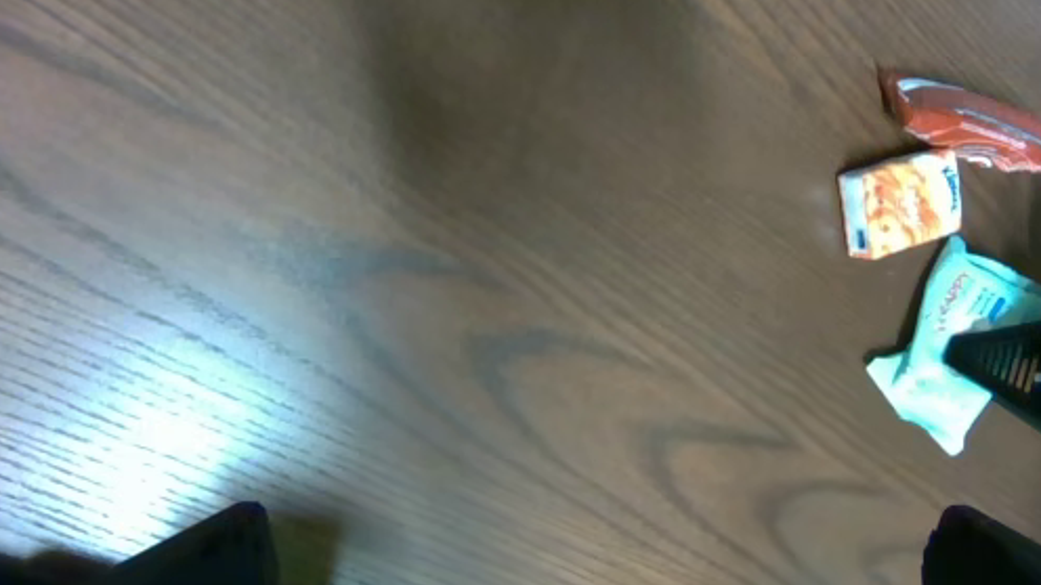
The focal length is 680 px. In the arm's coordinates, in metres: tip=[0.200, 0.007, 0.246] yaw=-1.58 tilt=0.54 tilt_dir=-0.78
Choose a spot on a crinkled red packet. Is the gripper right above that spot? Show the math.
Crinkled red packet: at (964, 122)
Where the gripper would land: (391, 330)
Gap right in the image ≈ 0.346 m
Gap up in the image ≈ 0.122 m
Image right, in the arm's axes = (cos(yaw), sin(yaw)) = (cos(-1.58), sin(-1.58)) = (-0.009, -1.000)
Image up, in the arm's axes = (-sin(yaw), cos(yaw)) = (1.000, -0.009)
Move = gap right · image right + gap up · image up = 0.346 · (-0.009, -1.000) + 0.122 · (1.000, -0.009) = (0.119, -0.347) m
Target = tip + move = (0.200, 0.007) + (0.119, -0.347) = (0.319, -0.340) m
Length of the move = √(0.119² + (-0.347)²) = 0.367 m
Lined up (within 0.02 m)? 0.367 ≥ 0.02, so no
